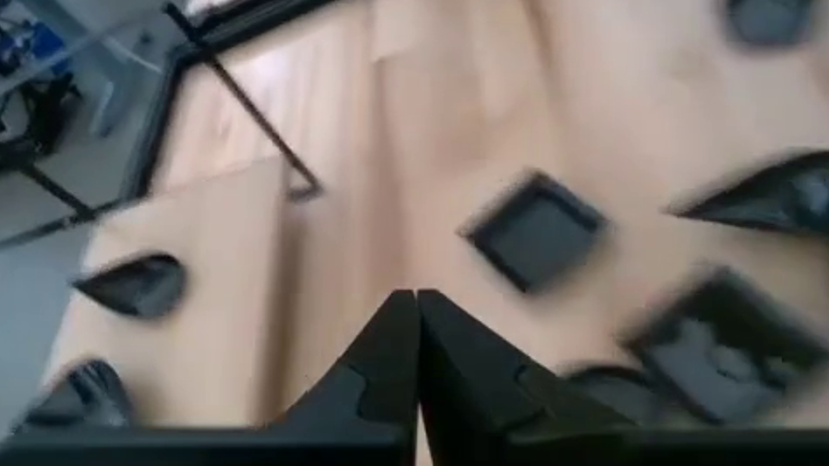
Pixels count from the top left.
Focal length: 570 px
Q1. Quick check: width of the small square plate @ 534,234 in centimeters? Number only.
A1. 6

